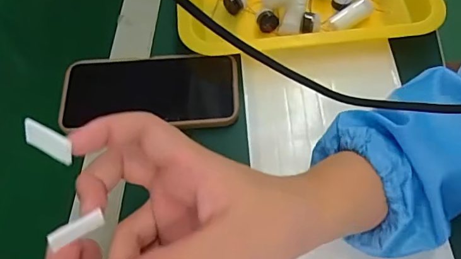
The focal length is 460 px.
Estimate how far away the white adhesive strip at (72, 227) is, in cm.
24.9
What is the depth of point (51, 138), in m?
0.245
